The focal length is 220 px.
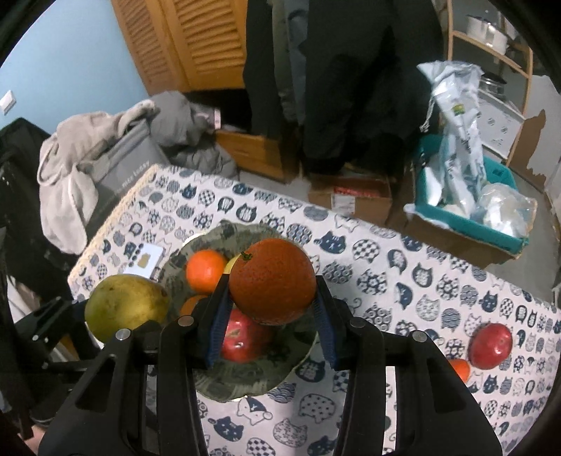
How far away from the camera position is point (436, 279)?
0.794 ft

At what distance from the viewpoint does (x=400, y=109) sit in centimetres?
37.3

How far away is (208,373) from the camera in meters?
0.242

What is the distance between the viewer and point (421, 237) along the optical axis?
0.409 m

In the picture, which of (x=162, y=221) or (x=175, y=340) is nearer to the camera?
(x=175, y=340)

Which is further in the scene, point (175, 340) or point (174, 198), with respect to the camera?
point (174, 198)

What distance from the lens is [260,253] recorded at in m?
0.101

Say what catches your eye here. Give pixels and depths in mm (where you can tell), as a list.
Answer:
- teal box [466,210]
- smaller orange [205,270]: 281 mm
- small orange fruit [461,368]
- red apple [245,337]: 215 mm

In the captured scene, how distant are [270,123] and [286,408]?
2.016 feet

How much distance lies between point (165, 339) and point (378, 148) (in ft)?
1.950

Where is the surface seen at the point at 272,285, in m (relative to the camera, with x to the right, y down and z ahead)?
(0.001, 0.025, 0.091)

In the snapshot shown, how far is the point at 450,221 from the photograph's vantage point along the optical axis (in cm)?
32.8

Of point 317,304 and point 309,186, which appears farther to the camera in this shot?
point 309,186

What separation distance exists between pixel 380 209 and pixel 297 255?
61.4 centimetres

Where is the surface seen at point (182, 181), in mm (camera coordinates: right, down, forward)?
(-199, -102, 451)

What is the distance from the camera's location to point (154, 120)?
2.036 ft

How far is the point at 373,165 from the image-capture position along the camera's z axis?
687 mm

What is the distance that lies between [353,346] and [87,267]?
0.559 m
